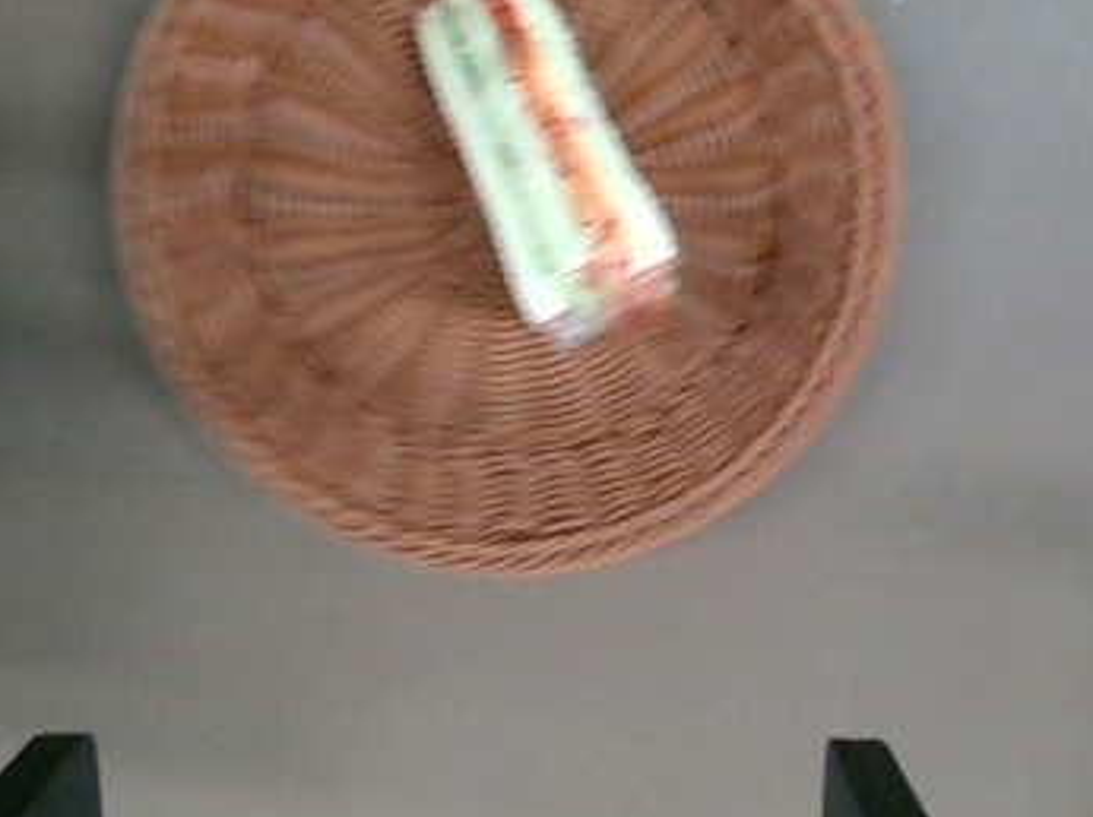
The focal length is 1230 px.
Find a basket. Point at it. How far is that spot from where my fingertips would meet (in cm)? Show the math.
Where the fingertips would meet: pixel (471, 755), depth ~ 16.3 cm
Basket: pixel (305, 251), depth ~ 50.7 cm
Forward = object depth - fingertip depth = 50.7 - 16.3 = 34.4 cm
Right of the fingertips ~ -9.4 cm
Down from the fingertips ~ -9.8 cm
Total distance = sqrt(forward**2 + right**2 + down**2) = sqrt(34.4**2 + (-9.4)**2 + (-9.8)**2) = 37.0 cm
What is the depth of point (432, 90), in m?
0.490
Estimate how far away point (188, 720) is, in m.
0.585
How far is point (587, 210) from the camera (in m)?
0.400
